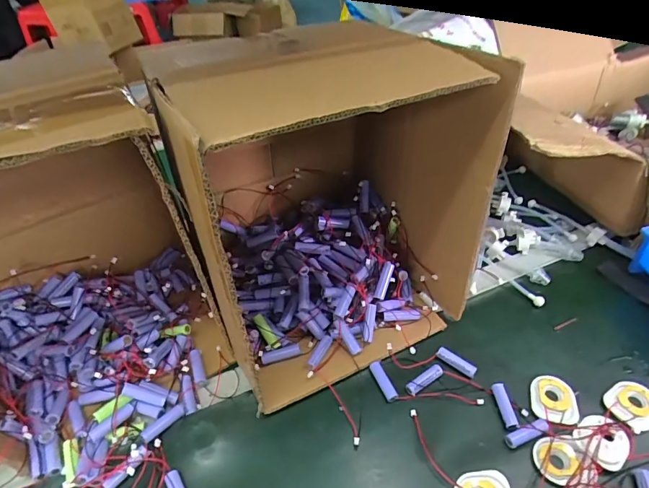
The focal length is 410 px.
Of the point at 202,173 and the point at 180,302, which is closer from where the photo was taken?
the point at 202,173

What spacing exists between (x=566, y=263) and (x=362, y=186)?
353 millimetres

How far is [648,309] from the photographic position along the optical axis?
0.59 m

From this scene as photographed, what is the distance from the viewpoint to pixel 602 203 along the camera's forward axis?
0.65 meters

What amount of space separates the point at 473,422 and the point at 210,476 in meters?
0.30

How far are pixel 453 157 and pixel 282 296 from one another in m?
0.29

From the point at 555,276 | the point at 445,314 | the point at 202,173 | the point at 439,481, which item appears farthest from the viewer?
the point at 555,276

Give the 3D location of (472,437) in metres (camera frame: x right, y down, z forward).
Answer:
(0.168, 0.219, 0.469)

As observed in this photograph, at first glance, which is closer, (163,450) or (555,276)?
(163,450)

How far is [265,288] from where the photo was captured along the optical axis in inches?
22.52

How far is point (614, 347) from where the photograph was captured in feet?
1.79

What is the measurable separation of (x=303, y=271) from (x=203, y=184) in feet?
0.92

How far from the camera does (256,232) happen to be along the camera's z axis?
64.4 cm

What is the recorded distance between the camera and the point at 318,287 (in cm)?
58.5

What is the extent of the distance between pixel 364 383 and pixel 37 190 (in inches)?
19.11

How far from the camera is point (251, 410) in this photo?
1.621 ft

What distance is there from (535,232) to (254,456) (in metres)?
0.54

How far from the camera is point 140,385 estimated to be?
50.2cm

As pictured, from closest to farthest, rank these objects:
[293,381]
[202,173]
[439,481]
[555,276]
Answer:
[202,173]
[439,481]
[293,381]
[555,276]

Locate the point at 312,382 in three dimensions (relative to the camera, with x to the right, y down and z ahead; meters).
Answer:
(-0.015, 0.169, 0.505)

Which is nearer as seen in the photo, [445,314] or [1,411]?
[1,411]

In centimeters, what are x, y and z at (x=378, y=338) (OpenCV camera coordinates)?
(7.2, 12.6, 55.4)

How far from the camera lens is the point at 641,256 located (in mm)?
613
